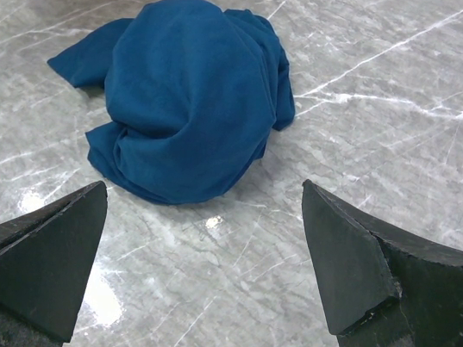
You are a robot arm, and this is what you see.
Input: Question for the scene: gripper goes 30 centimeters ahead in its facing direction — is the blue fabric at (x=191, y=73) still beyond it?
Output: No.
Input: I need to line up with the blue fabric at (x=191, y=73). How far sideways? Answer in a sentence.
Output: I need to move sideways to line up with the blue fabric at (x=191, y=73), and the move is 1.5 centimeters left.
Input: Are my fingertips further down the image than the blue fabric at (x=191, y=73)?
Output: Yes.
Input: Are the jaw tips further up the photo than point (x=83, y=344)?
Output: Yes.
